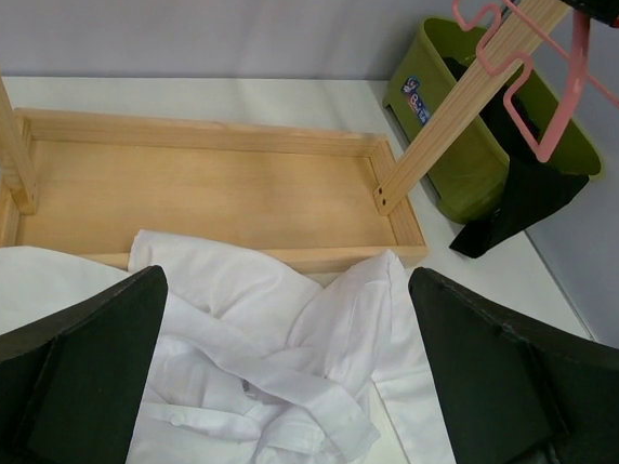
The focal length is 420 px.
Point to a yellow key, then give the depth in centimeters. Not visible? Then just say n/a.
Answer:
n/a
